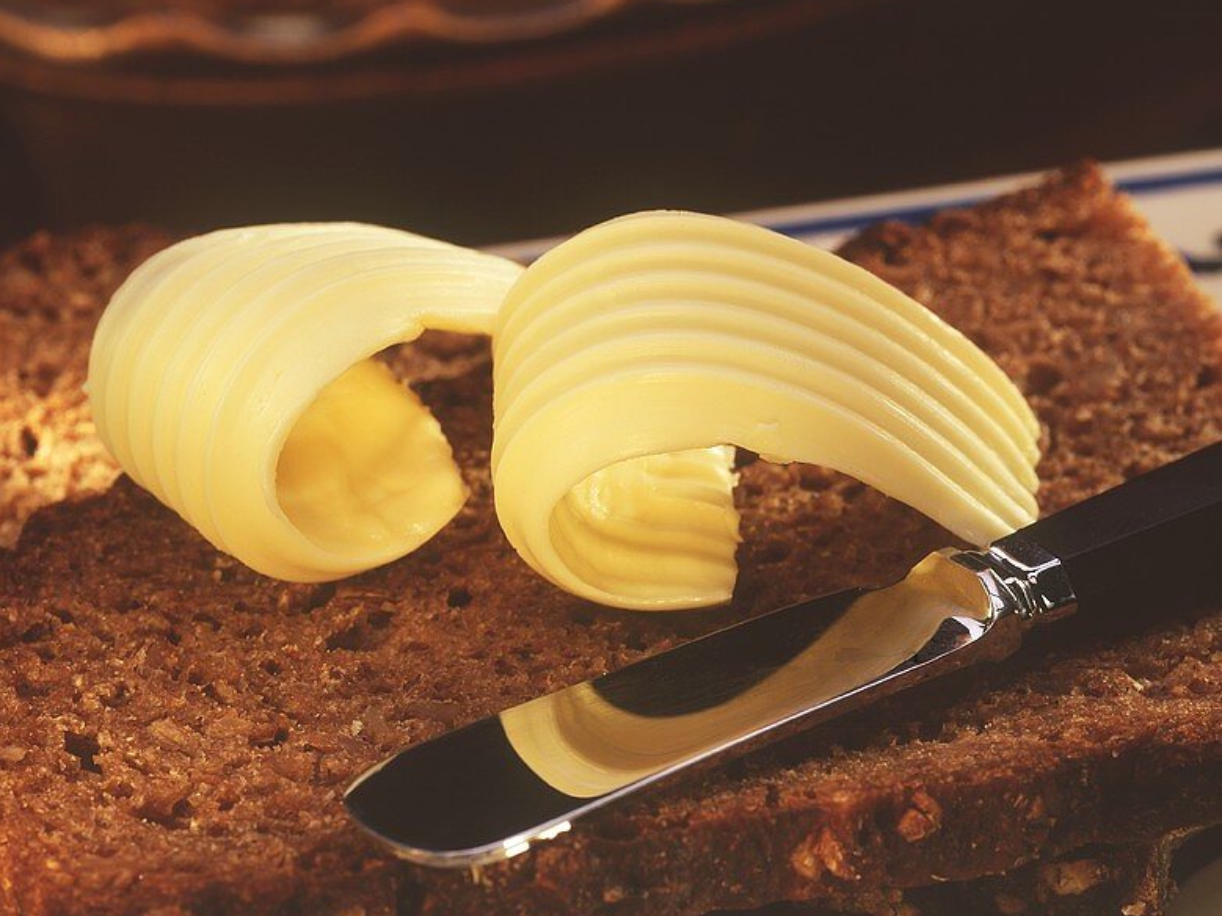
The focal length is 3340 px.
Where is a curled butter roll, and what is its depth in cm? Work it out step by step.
Pixel: (716, 383)
Edges: (498, 403), (1026, 403)
Apparent size = 1026 − 498 = 528 px
True size ≈ 4.1 cm
Distance = focal length × true size / apparent size = 3340 × 4.1 / 528 = 25.9 cm
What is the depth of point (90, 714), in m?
0.27
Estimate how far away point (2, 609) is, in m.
0.28
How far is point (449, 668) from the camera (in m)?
0.27
